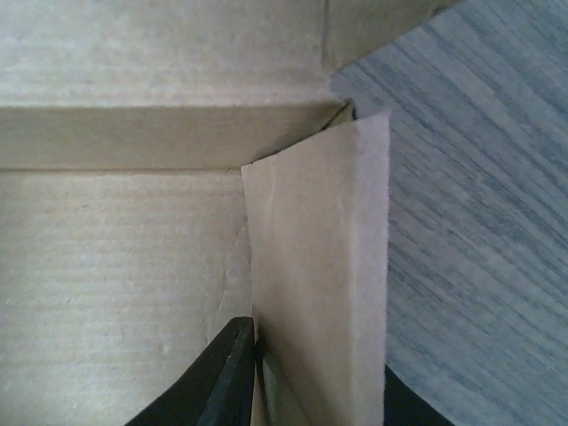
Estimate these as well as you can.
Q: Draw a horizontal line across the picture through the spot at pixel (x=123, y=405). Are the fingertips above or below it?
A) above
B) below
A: A
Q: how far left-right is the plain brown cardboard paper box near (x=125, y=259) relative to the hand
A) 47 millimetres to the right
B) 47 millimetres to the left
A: B
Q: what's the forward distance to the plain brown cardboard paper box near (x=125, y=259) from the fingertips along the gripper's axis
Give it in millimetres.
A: 12 millimetres
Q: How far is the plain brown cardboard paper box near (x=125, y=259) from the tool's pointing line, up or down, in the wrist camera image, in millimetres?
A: 17 millimetres up
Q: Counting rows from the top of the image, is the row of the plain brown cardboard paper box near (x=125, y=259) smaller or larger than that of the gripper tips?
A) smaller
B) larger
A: A
